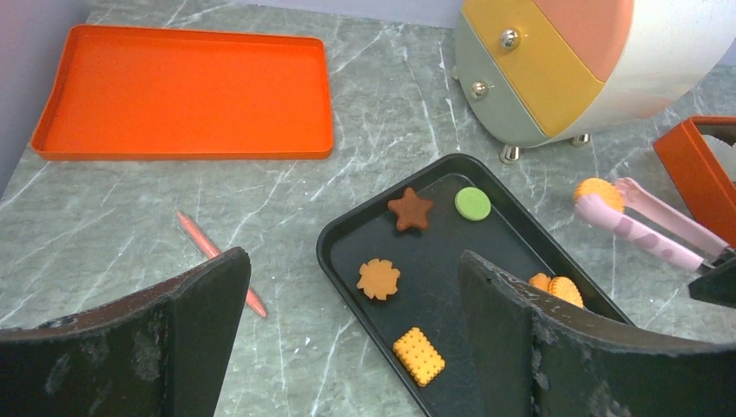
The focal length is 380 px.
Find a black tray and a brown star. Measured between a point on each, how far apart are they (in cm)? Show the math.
Black tray: pixel (507, 238), depth ≈ 44.9 cm
Brown star: pixel (410, 206), depth ≈ 42.5 cm
Difference across the image ≈ 12.6 cm
Depth difference = 44.9 − 42.5 = 2.4 cm
Distance = √(difference across the image² + depth difference²) = √(12.6² + 2.4²) = 12.8 cm
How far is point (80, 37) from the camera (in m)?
0.479
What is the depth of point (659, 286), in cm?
45.2
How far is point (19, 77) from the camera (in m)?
0.418
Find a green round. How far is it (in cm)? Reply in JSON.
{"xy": [471, 199], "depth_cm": 45.5}
